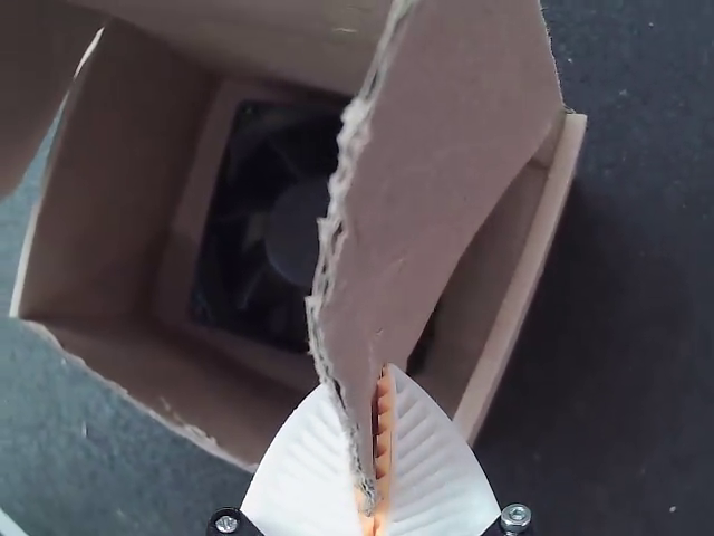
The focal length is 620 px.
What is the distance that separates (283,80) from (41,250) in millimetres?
121

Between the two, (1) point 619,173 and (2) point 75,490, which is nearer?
(1) point 619,173

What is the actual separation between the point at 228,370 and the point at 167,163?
0.10 m

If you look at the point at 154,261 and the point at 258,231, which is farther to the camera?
the point at 154,261

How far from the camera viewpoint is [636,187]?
8.76 inches

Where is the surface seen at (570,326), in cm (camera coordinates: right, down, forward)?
(8.1, 1.8, 23.2)

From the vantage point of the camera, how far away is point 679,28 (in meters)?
0.21

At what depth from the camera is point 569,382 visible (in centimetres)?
23.2

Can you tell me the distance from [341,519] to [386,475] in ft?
0.04

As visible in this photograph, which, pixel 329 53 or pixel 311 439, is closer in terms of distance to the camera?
pixel 311 439

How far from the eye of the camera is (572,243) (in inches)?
9.11

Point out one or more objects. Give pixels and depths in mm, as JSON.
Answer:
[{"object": "cooling fan", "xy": [279, 230], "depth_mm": 233}]

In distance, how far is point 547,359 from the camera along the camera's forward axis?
235 millimetres

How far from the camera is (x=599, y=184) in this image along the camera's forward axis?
0.23 metres

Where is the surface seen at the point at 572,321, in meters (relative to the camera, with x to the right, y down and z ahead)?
(0.082, 0.016, 0.231)

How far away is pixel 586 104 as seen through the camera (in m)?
0.23

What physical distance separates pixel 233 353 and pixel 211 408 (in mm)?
67

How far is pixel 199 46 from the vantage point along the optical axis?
8.59 inches
